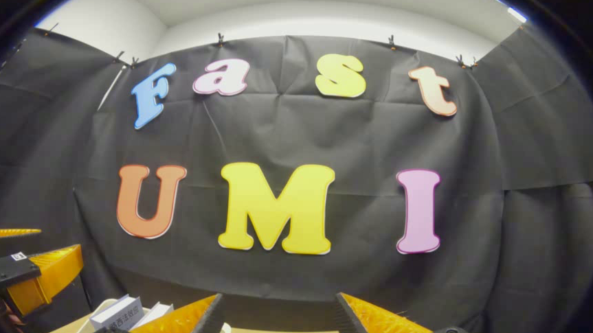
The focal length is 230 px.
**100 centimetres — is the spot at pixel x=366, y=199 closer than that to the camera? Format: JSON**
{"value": true}

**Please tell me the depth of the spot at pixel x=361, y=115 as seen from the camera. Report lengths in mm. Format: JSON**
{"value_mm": 747}

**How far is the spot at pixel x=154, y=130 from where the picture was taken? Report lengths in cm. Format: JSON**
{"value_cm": 74.0}

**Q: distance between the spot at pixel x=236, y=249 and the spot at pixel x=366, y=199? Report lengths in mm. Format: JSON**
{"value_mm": 430}

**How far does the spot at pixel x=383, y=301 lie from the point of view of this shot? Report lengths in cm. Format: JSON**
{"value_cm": 56.3}

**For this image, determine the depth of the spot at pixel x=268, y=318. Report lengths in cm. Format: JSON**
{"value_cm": 55.5}

